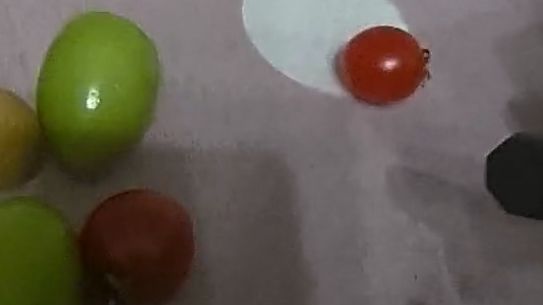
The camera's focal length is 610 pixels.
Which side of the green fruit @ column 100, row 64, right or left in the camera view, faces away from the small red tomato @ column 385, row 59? Left
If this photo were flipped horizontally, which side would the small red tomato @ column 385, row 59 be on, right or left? Left
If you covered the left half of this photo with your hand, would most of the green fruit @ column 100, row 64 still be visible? No
